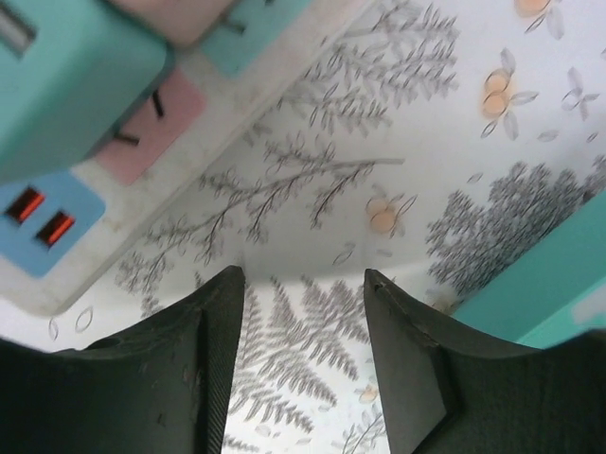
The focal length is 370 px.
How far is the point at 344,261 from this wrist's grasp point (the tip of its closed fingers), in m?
0.02

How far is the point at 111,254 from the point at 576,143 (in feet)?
0.59

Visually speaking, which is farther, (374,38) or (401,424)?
(374,38)

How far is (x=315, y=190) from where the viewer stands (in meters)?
0.14

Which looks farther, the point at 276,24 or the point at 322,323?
the point at 322,323

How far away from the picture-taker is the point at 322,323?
0.17 m

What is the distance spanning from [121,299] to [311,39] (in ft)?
0.40

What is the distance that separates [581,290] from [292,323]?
0.10 m

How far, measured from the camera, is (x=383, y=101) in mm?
136

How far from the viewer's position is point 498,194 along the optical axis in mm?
154

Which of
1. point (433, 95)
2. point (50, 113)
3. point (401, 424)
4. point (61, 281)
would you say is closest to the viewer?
point (50, 113)

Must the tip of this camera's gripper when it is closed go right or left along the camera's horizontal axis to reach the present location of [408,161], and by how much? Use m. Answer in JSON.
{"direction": "right", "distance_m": 0.041}

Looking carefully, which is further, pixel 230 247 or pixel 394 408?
pixel 230 247

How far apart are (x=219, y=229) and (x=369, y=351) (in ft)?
0.30

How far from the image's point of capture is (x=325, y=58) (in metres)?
0.13

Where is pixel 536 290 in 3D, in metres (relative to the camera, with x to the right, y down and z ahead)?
(0.077, 0.021, 0.120)

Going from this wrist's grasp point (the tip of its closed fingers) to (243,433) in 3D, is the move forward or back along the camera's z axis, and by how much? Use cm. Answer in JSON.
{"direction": "forward", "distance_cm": 3.2}

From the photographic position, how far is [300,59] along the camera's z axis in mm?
101

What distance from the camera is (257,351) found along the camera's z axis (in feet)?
0.55

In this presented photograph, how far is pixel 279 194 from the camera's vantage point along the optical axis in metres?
0.14

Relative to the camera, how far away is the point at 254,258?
151mm

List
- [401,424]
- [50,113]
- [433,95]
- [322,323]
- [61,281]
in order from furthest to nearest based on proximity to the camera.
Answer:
[322,323], [433,95], [61,281], [401,424], [50,113]

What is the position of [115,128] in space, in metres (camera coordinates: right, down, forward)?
(-0.050, -0.027, 0.100)

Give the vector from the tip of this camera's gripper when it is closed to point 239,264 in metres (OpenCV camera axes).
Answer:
(-0.026, -0.004, 0.002)

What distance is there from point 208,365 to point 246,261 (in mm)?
58

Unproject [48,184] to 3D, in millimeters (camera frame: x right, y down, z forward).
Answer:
(-71, -12, 104)

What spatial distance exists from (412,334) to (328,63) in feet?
0.31
